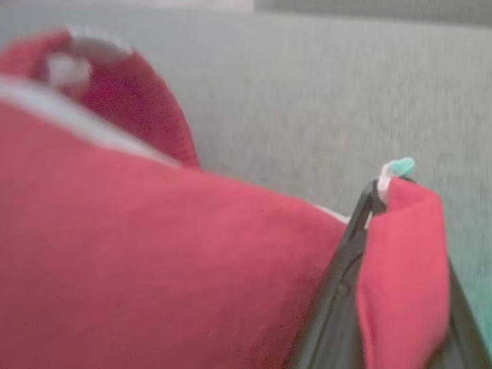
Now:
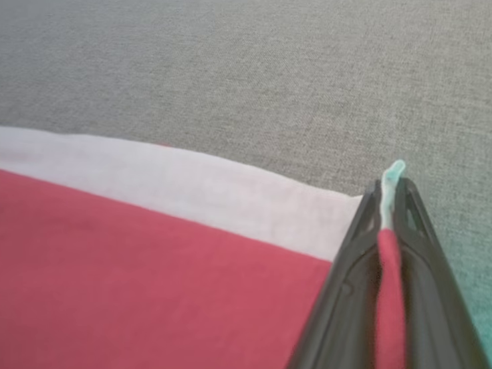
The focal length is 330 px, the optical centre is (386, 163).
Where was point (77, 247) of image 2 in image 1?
out of view
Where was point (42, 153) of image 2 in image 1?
out of view
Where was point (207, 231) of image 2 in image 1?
out of view
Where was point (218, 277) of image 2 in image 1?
out of view
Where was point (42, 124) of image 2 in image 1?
out of view
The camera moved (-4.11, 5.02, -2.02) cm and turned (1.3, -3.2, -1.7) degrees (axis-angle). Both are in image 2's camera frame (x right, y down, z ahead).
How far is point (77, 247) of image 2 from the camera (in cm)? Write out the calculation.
In image 1: out of view, so can't triangulate
Depth ≈ 10.2 cm
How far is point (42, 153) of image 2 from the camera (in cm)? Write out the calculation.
In image 1: out of view, so can't triangulate
Depth ≈ 12.8 cm
